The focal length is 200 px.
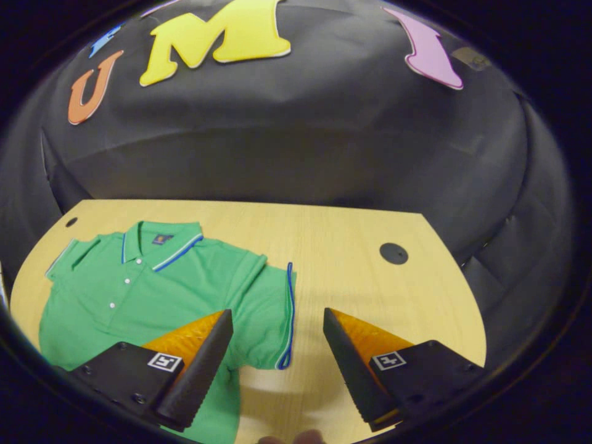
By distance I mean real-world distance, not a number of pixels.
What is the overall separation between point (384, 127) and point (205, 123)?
1.117 ft

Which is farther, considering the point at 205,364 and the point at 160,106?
the point at 160,106

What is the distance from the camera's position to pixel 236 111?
0.30 metres

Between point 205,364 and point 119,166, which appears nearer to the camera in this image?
point 205,364

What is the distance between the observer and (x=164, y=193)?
41.8 cm

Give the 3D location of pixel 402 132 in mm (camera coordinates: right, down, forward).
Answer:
(209, -194, 299)

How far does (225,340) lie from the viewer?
109 mm

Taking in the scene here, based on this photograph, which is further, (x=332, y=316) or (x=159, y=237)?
(x=159, y=237)

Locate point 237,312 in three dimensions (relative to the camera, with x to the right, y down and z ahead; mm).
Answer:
(-68, 123, 205)

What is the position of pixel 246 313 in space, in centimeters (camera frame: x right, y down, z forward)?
(-5.6, 12.4, 20.5)

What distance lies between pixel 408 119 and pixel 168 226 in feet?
1.71

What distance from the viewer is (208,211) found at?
0.39m

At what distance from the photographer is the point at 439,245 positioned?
32.3 cm

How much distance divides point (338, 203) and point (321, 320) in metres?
0.29

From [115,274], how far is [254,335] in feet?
0.85

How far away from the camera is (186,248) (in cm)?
28.3

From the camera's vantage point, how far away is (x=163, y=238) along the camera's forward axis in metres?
0.30

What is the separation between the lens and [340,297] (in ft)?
0.76

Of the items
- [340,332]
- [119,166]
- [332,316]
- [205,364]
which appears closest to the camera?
[205,364]

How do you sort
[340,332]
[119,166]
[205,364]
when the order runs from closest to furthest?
[205,364], [340,332], [119,166]

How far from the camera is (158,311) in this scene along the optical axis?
17.8 cm

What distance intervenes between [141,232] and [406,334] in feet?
1.60
